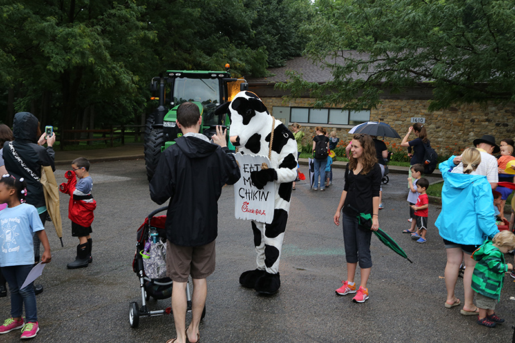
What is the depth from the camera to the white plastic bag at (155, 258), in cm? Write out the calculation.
Opposite edges: (152, 241), (152, 279)
True span across the line of sight ≈ 33.8 cm
Span in the image = 279 − 241 = 38 px
Focal length ≈ 430 px
Depth = focal length × true span / span in the image = 430 × 33.8 / 38 = 382.5 cm
